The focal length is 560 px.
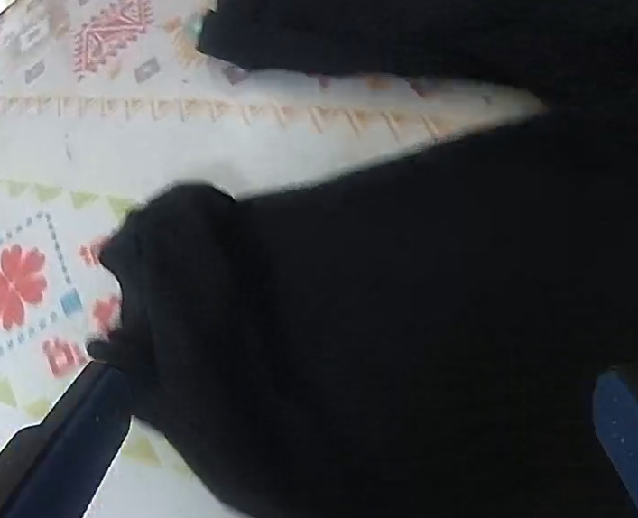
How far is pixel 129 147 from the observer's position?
324 mm

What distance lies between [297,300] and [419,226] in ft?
0.21

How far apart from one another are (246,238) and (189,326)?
5.0 cm

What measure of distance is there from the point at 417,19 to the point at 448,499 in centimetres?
25.0

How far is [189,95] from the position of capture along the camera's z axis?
333 millimetres

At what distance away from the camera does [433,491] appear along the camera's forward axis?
20.0 centimetres

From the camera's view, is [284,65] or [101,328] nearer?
[101,328]

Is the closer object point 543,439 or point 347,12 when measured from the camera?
point 543,439

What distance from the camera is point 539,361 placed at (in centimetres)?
20.5

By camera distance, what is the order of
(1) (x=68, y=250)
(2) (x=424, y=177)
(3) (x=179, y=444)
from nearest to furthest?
1. (3) (x=179, y=444)
2. (2) (x=424, y=177)
3. (1) (x=68, y=250)

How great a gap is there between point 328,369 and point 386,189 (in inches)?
3.47

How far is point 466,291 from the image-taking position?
22.3 centimetres

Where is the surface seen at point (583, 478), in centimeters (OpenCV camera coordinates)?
(10.1, 8.8, 18.8)

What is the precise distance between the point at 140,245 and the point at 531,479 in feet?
0.66

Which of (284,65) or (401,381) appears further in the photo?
(284,65)

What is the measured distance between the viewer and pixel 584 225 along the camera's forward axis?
21.3 cm

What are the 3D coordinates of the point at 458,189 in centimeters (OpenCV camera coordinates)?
(6.3, -3.1, 24.4)

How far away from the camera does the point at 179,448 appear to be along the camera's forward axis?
0.22m

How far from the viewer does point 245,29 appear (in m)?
0.32

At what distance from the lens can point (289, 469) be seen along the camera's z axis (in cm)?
21.2

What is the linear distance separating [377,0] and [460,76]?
6.9 cm

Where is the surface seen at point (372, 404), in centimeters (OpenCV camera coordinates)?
(2.1, 5.9, 21.8)

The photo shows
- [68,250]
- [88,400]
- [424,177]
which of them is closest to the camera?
[88,400]
